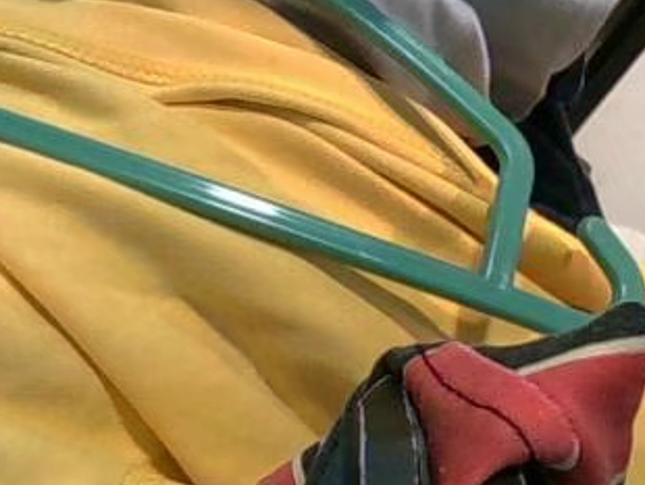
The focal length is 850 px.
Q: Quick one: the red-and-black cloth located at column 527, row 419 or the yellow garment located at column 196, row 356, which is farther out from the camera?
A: the yellow garment
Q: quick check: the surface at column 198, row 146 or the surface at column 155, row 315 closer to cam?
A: the surface at column 155, row 315
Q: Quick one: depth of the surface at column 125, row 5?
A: around 20.1 centimetres
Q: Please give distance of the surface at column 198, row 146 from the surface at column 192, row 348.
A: around 6.1 centimetres
